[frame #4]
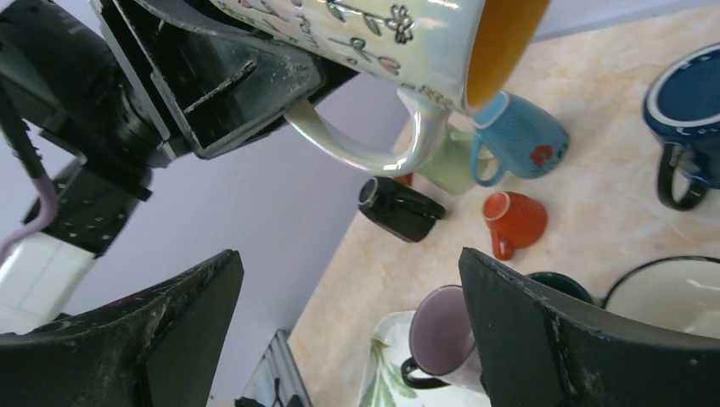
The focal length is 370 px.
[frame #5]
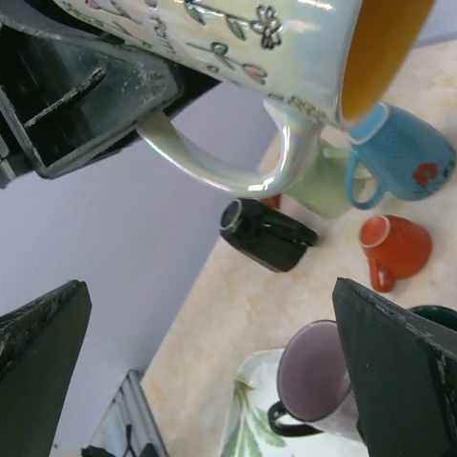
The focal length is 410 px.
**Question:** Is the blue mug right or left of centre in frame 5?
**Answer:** right

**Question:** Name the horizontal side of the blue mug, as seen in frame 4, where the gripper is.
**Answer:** left

